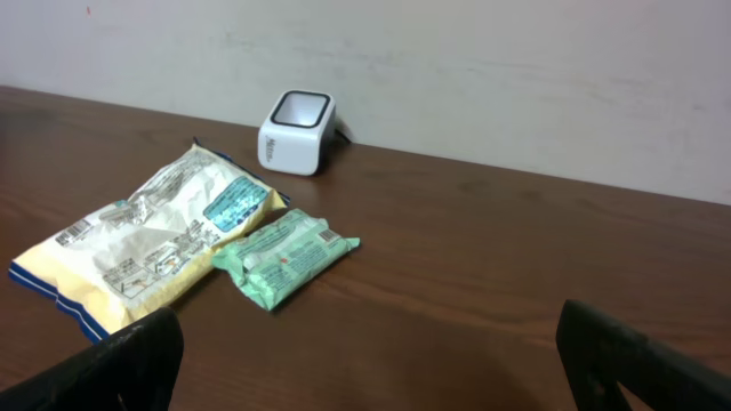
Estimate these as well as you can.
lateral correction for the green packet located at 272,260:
left
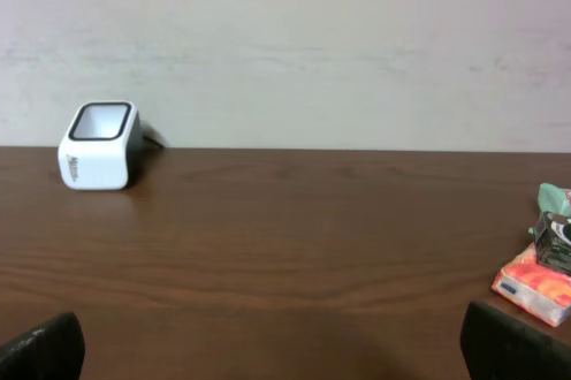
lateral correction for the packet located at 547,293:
right
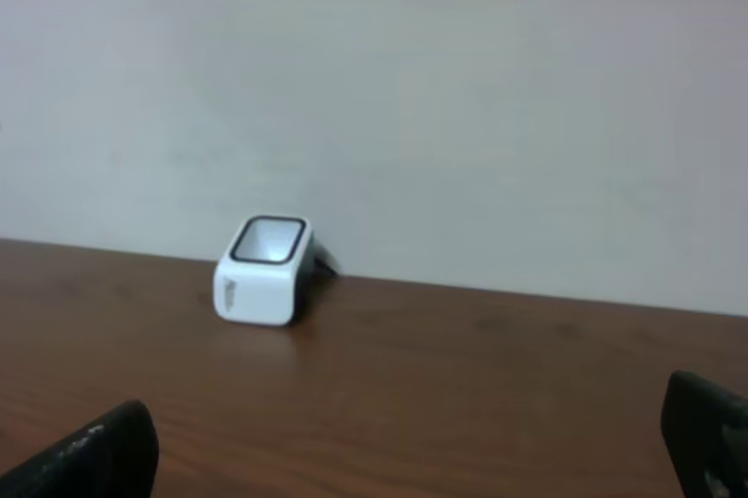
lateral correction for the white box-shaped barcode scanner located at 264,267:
left
